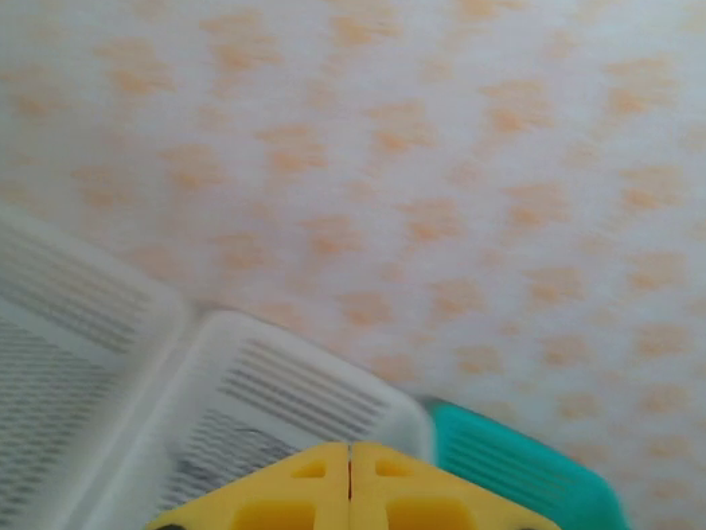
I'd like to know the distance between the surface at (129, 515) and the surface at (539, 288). roughly 16.6 inches
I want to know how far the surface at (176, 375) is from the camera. About 17.8 inches.
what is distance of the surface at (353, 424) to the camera I'd estimate 22.8 inches.
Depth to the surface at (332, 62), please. Around 16.3 inches.
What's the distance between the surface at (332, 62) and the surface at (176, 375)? Best guess: 11.5 inches.
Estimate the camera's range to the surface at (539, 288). About 20.8 inches from the camera.
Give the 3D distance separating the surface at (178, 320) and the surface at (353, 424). About 8.7 inches.
